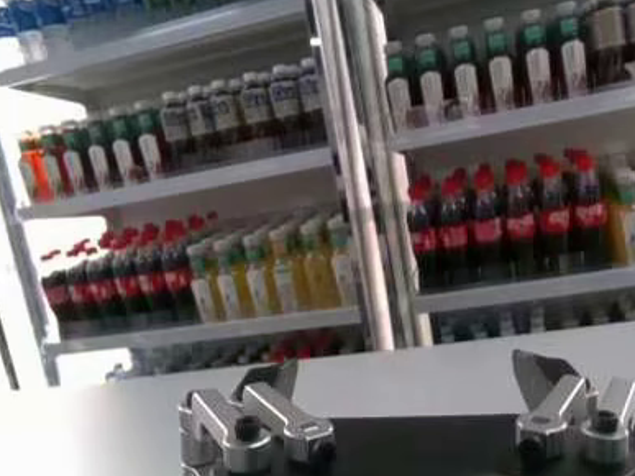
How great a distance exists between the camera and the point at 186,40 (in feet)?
4.351

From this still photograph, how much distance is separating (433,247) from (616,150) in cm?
58.7

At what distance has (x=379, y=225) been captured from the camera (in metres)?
1.155

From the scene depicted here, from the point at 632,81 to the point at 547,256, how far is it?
393 mm

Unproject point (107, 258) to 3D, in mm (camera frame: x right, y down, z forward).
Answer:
(-522, 53, 1456)

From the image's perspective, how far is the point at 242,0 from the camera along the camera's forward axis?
130.2cm

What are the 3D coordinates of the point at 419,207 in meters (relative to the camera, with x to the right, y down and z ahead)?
(0.221, -0.065, 1.156)

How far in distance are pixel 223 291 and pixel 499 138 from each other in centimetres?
79.3

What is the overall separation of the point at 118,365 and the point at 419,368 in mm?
1313

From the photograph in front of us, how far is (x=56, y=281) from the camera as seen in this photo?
148.7 centimetres

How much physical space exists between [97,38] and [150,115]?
0.256 metres

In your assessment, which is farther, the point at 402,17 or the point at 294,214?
the point at 294,214

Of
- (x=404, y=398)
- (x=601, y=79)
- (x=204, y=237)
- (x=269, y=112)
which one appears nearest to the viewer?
(x=404, y=398)

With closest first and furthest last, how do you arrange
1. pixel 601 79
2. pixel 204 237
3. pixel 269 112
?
pixel 601 79 < pixel 269 112 < pixel 204 237

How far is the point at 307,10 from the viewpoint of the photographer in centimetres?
107.0

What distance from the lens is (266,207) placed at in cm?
163.5

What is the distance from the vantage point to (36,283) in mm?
2328

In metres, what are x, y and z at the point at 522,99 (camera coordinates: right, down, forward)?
(0.433, -0.293, 1.105)

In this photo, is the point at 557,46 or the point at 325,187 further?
the point at 325,187

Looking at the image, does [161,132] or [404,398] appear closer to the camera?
[404,398]

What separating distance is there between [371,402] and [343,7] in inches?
33.84

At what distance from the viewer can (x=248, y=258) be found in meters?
1.312

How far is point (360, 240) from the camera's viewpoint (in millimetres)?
1083
